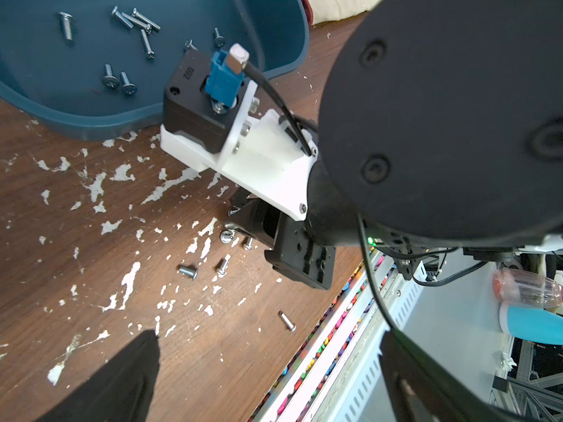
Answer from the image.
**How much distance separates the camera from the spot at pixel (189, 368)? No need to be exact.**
20 cm

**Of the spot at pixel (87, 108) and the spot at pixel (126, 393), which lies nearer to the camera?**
the spot at pixel (126, 393)

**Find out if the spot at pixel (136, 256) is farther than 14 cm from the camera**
yep

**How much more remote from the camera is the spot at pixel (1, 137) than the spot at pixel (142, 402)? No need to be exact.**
6 cm

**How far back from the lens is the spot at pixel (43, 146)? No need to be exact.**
16 cm

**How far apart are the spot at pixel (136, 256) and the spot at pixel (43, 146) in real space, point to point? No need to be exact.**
10 cm

